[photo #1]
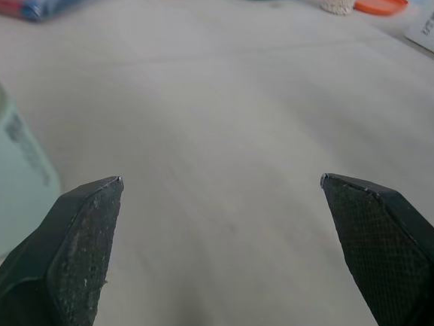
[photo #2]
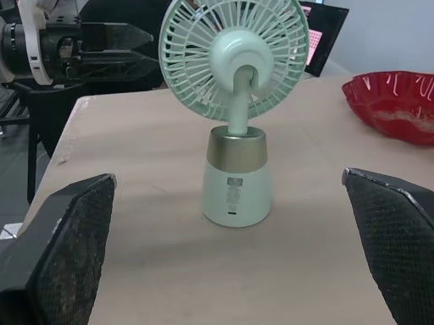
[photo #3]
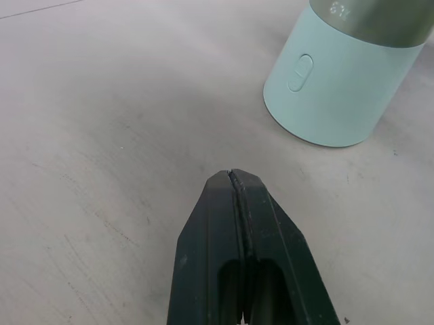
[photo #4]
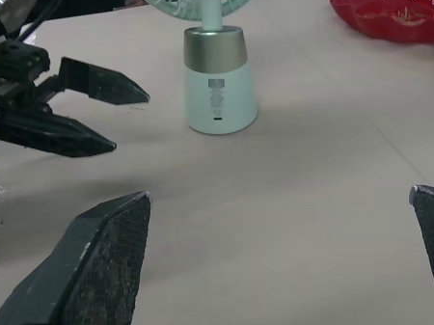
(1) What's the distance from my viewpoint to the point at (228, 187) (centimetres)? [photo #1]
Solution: 19.0 cm
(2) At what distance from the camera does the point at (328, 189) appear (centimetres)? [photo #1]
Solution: 10.1 cm
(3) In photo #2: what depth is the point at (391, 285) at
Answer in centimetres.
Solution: 7.9 cm
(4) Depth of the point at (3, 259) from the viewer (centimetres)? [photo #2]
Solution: 5.9 cm
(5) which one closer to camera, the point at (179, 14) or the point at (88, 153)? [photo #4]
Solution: The point at (88, 153)
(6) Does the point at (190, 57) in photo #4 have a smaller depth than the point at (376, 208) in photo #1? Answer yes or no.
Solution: No
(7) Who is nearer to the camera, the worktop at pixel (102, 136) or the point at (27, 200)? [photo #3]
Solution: The point at (27, 200)
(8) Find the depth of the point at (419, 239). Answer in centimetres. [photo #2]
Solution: 6.9 cm
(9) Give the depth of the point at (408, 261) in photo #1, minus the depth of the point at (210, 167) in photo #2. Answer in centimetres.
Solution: -27.7 cm
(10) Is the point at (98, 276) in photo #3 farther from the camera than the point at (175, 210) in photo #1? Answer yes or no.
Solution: No
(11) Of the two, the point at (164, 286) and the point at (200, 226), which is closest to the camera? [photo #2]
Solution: The point at (164, 286)
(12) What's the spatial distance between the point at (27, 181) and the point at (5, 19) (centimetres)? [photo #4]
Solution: 16.2 cm
